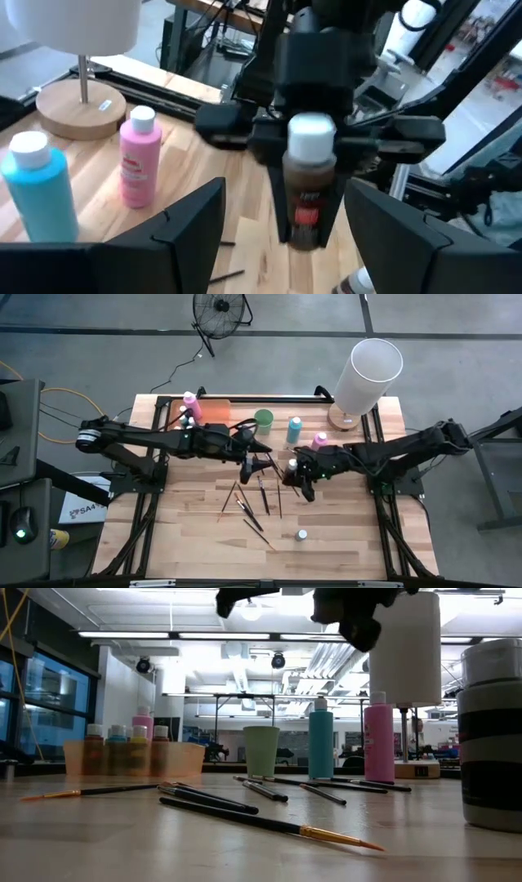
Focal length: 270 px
What distance is the small brown paint bottle at pixel 309,184 from the robot's fingertips? I need it in m.

0.054 m

